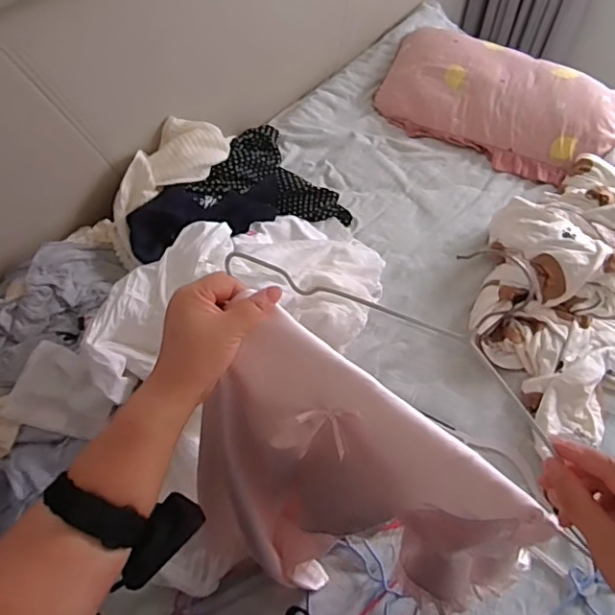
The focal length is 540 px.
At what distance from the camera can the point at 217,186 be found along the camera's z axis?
3.966 ft

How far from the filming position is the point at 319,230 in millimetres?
1265

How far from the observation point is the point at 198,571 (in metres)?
0.873

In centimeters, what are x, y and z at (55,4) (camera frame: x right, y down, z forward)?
(-46.4, -56.3, 100.8)

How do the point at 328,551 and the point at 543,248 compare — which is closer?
the point at 328,551

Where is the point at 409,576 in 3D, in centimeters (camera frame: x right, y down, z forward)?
(13.3, 34.2, 71.3)

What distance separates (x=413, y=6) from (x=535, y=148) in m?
0.685

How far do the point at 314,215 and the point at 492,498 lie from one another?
3.037 ft

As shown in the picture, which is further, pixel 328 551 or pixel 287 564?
pixel 328 551

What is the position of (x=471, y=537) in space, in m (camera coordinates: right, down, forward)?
(0.155, 0.214, 0.512)

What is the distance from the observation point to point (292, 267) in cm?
108.3

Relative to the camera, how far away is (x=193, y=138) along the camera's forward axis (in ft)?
3.872

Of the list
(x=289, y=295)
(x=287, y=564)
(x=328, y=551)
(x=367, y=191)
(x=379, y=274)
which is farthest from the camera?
(x=367, y=191)

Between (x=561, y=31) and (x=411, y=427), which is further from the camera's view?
(x=561, y=31)

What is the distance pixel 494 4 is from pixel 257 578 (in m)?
2.479

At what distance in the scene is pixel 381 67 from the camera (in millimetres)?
1564

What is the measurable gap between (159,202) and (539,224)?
0.801m

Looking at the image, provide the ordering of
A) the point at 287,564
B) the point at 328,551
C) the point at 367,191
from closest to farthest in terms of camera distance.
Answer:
the point at 287,564 → the point at 328,551 → the point at 367,191

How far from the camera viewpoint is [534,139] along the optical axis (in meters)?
1.381

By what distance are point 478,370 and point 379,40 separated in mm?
1119

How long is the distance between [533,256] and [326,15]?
89.0 centimetres

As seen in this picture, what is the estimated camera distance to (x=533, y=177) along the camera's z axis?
137.3 centimetres

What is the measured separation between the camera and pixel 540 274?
42.63 inches
